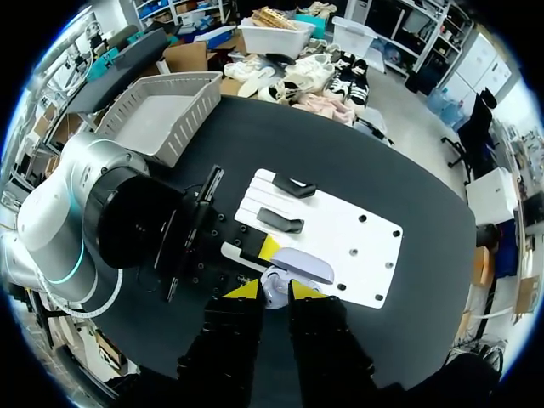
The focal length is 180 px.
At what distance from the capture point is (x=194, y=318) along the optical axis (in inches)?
9.71

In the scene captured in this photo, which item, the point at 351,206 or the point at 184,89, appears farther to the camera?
the point at 184,89

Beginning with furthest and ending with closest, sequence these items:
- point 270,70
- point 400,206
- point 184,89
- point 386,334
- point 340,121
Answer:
1. point 270,70
2. point 340,121
3. point 184,89
4. point 400,206
5. point 386,334

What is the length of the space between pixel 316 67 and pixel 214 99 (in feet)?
2.060

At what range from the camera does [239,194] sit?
0.303 meters

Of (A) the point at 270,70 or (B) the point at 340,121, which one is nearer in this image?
(B) the point at 340,121

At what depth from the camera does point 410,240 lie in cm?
28.7

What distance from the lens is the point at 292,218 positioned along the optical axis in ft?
0.936

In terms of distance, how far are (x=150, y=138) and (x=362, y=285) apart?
1.826 feet

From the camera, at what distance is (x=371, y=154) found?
33.5 centimetres

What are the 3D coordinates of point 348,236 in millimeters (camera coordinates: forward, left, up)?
(280, -120, -39)

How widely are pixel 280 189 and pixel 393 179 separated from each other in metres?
0.251

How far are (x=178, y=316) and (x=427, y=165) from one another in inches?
80.02

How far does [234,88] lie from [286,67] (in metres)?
0.273

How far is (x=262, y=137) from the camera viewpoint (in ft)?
1.103

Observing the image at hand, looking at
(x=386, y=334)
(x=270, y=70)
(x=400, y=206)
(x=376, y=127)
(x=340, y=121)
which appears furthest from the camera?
(x=376, y=127)

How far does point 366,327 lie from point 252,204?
0.303 meters

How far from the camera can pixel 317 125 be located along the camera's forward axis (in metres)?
0.349

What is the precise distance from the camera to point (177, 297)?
0.254 meters

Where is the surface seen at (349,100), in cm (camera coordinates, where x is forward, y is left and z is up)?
(63.3, -32.8, 50.1)

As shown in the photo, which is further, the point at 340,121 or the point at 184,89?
the point at 340,121

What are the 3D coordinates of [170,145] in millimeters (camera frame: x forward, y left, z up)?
(273, 195, 125)

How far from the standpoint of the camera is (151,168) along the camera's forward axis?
12.45 inches
